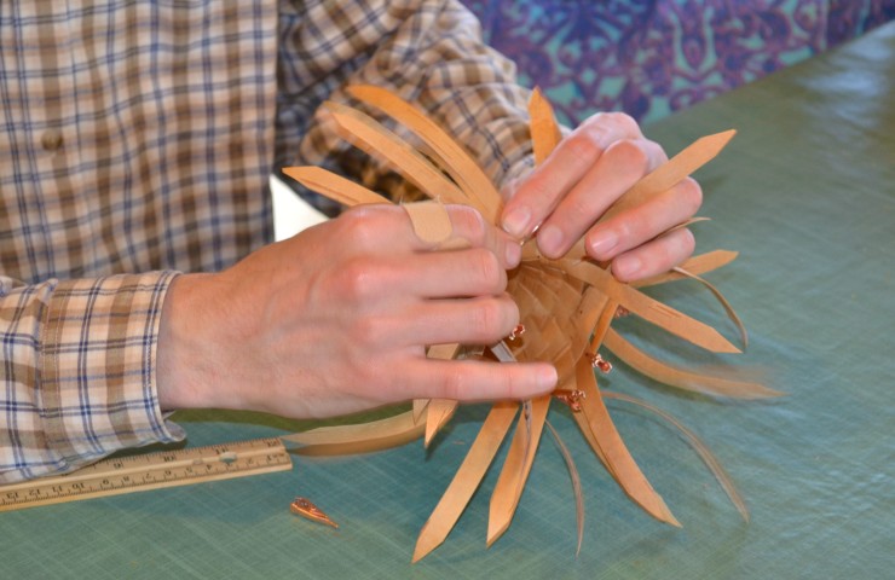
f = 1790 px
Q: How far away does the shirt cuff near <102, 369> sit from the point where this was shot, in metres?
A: About 0.790 m.
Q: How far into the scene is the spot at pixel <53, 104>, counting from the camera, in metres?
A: About 0.993 m.
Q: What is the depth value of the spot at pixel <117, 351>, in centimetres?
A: About 78.9 cm.
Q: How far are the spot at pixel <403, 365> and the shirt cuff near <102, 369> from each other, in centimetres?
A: About 13.9 cm.
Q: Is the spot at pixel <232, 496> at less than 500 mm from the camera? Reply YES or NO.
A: NO.
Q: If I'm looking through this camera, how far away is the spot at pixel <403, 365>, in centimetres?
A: About 75.2 cm.
